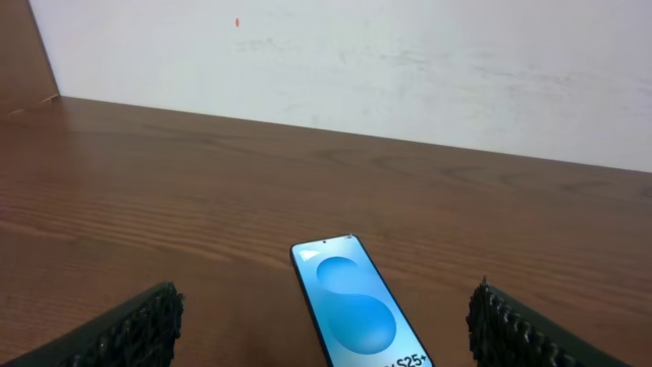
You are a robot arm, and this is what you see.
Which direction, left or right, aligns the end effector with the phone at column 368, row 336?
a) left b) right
b)
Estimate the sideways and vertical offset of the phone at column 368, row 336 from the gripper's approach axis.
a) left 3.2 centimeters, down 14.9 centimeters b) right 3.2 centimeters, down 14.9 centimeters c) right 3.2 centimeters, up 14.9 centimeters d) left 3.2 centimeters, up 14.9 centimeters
b)
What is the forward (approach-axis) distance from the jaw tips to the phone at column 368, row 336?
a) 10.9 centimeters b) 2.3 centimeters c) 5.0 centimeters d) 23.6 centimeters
a)
